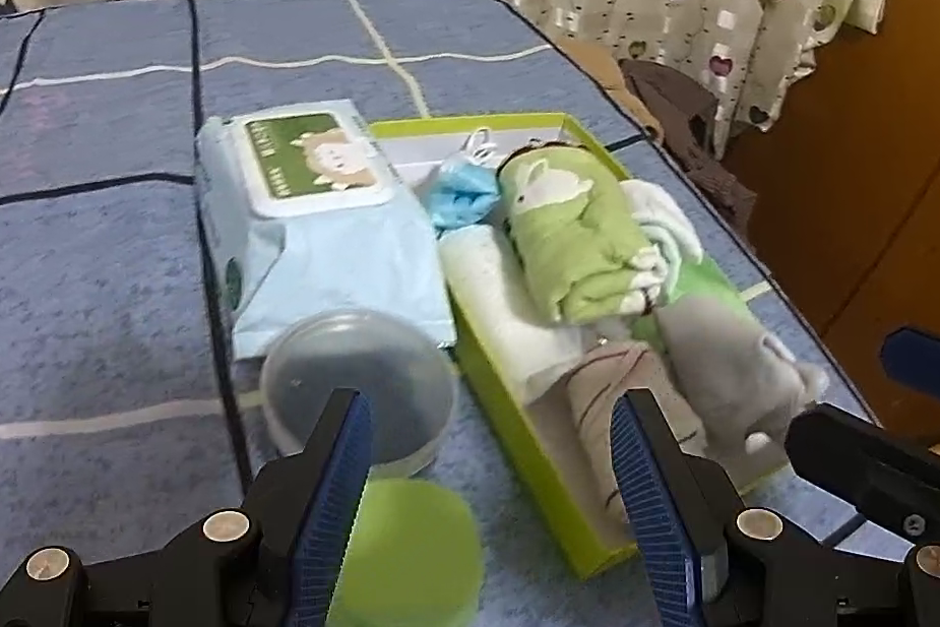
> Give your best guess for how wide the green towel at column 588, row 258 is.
About 5.3 cm.
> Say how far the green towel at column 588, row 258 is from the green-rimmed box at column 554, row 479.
About 9.1 cm.
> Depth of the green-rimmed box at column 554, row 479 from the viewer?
About 23.0 cm.
